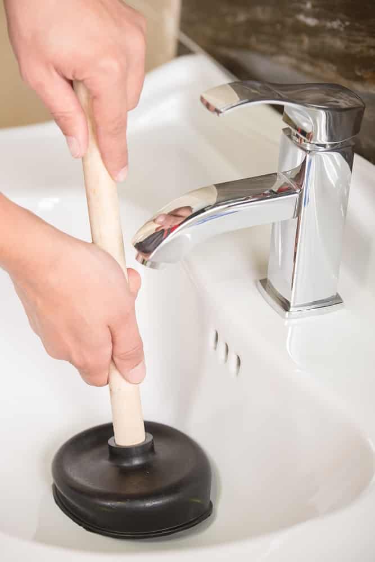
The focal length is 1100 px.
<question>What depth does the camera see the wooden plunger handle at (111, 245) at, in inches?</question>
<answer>around 30.9 in</answer>
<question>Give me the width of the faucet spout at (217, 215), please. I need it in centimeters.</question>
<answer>around 3.5 cm</answer>
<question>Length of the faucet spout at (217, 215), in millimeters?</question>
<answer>around 128 mm</answer>
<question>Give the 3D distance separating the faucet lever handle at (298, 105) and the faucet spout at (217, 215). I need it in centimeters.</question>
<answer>around 9.6 cm</answer>
